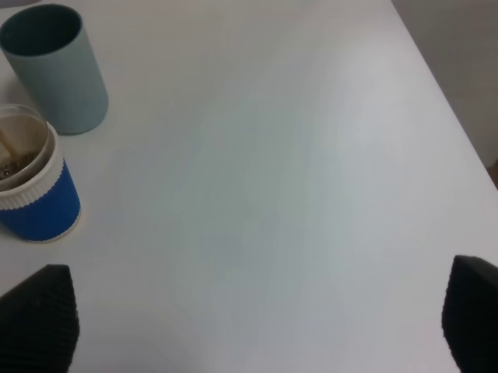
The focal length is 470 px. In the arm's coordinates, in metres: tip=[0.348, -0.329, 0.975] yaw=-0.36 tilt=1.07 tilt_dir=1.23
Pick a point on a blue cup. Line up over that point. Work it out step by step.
Blue cup: pixel (30, 194)
Spot straight below the gripper: below the picture
Error right in the picture ≈ -0.157 m
Error up in the picture ≈ 0.151 m
Picture right, in the arm's axes = (cos(yaw), sin(yaw)) = (cos(-0.36), sin(-0.36)) = (0.936, -0.352)
Picture up, in the arm's axes = (-sin(yaw), cos(yaw)) = (0.352, 0.936)
Move = error right · picture right + error up · picture up = -0.157 · (0.936, -0.352) + 0.151 · (0.352, 0.936) = (-0.094, 0.197) m
Target = tip + move = (0.348, -0.329) + (-0.094, 0.197) = (0.254, -0.132) m
Distance to move = √((-0.094)² + 0.197²) = 0.218 m
Lined up already (within 0.02 m)? 0.218 ≥ 0.02, so no
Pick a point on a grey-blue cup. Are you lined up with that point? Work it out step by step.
Grey-blue cup: pixel (55, 68)
Spot straight below the gripper: below the picture
Error right in the picture ≈ -0.163 m
Error up in the picture ≈ 0.270 m
Picture right, in the arm's axes = (cos(yaw), sin(yaw)) = (cos(-0.36), sin(-0.36)) = (0.936, -0.352)
Picture up, in the arm's axes = (-sin(yaw), cos(yaw)) = (0.352, 0.936)
Move = error right · picture right + error up · picture up = -0.163 · (0.936, -0.352) + 0.270 · (0.352, 0.936) = (-0.058, 0.310) m
Target = tip + move = (0.348, -0.329) + (-0.058, 0.310) = (0.290, -0.019) m
Distance to move = √((-0.058)² + 0.310²) = 0.315 m
Lined up (within 0.02 m)? 0.315 ≥ 0.02, so no
